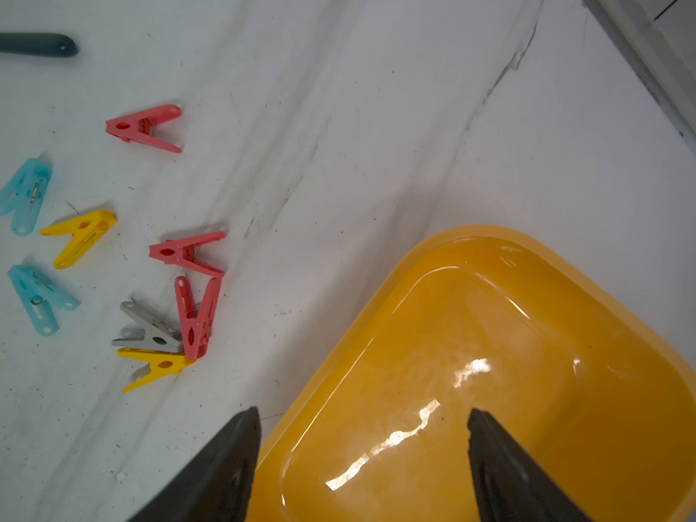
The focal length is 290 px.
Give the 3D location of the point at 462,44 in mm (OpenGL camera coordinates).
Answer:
(80, 141, -199)

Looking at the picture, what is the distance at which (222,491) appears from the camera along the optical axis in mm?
74

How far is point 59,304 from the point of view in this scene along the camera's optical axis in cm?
23.7

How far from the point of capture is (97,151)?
242 millimetres

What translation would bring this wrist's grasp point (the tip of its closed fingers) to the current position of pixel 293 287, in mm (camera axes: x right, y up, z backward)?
(-46, 33, -121)

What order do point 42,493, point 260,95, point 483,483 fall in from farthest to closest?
point 42,493, point 260,95, point 483,483

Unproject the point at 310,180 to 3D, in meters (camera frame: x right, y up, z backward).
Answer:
(-0.026, 0.054, -0.214)

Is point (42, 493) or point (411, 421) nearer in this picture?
point (411, 421)

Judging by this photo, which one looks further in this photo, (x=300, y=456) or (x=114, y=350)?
(x=114, y=350)

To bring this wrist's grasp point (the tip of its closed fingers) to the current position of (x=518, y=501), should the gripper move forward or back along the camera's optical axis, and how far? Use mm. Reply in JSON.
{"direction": "back", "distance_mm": 31}

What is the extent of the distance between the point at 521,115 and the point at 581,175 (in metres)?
0.055

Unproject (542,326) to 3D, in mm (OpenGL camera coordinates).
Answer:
(131, -41, -188)

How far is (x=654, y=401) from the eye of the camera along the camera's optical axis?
14.5cm

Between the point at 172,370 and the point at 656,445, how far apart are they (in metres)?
0.296

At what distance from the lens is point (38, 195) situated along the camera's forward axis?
9.67 inches

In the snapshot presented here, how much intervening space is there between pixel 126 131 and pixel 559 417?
14.03 inches

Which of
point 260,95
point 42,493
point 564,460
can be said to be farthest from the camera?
point 42,493

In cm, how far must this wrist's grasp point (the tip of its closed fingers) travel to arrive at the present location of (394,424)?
12.5

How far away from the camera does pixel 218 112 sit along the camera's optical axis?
0.741 ft

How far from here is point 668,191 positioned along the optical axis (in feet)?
0.585

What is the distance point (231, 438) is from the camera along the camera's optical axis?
3.19 inches

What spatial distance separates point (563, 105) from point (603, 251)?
3.75 inches

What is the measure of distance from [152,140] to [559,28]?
0.295m

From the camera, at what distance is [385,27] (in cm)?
20.7

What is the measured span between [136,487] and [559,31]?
0.434 meters

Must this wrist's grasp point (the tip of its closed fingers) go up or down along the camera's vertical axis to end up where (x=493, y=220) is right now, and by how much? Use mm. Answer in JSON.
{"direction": "up", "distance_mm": 76}

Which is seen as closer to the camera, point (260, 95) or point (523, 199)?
point (523, 199)
